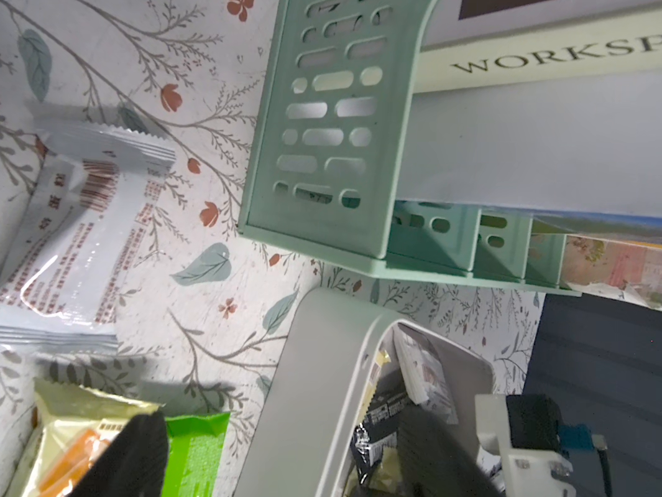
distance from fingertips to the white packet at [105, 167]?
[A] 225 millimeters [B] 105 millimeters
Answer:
[B]
